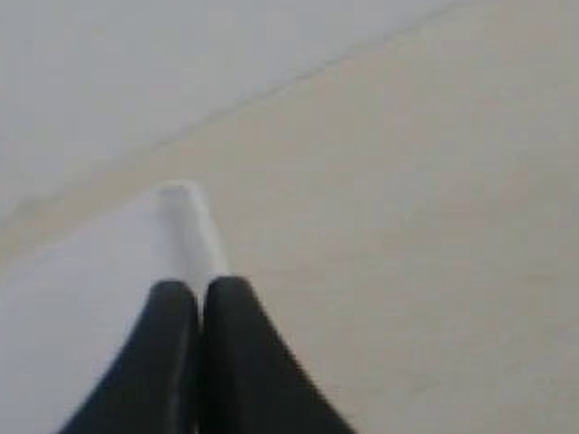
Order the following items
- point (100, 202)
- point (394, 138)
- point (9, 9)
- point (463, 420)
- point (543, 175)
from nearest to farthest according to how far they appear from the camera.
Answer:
1. point (463, 420)
2. point (543, 175)
3. point (394, 138)
4. point (9, 9)
5. point (100, 202)

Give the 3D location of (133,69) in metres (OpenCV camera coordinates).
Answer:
(-0.118, -0.111, 0.663)

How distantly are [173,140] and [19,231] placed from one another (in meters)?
0.139

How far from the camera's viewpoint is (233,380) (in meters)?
0.092

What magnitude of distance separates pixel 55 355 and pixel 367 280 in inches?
7.78

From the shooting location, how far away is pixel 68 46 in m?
0.644

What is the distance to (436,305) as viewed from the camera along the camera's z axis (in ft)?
1.420

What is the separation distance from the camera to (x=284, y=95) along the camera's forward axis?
0.678m

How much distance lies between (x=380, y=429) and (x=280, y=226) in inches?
6.84

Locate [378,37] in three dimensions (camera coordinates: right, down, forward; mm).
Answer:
(68, -137, 680)

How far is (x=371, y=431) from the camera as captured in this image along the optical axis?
15.44 inches

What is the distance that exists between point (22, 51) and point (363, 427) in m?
0.394

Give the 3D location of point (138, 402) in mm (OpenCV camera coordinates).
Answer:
(-14, 17, 86)

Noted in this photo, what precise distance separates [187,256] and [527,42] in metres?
0.262

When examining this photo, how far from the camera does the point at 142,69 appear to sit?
66.4 cm

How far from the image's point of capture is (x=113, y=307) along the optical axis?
54.7 centimetres

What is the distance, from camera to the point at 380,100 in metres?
0.609

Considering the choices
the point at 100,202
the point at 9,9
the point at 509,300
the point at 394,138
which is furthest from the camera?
the point at 100,202

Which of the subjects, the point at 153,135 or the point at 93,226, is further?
the point at 153,135

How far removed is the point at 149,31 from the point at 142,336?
575 millimetres

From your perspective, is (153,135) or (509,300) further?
(153,135)

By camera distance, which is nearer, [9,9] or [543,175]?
[543,175]

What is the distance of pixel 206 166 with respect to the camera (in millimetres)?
637
